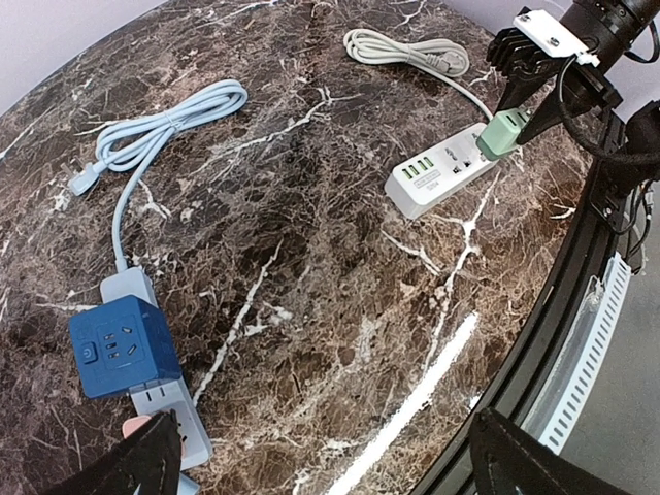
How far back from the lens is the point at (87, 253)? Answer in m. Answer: 0.30
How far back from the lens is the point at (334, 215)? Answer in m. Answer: 0.35
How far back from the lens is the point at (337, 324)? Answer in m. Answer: 0.31
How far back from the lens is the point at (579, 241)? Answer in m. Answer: 0.37
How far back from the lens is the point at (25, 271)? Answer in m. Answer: 0.29
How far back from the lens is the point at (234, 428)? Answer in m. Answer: 0.26
